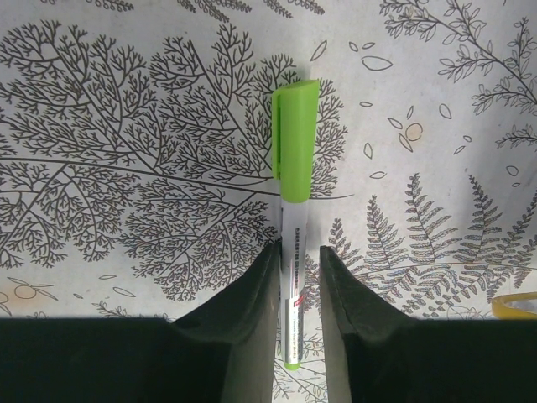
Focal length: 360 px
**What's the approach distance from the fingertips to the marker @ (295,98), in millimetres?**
Approximately 13 mm.

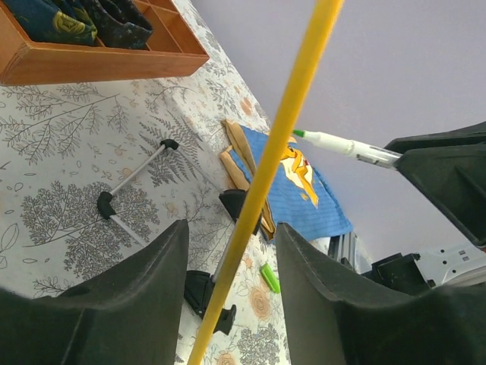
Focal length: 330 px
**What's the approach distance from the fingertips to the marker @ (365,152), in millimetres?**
Approximately 50 mm.

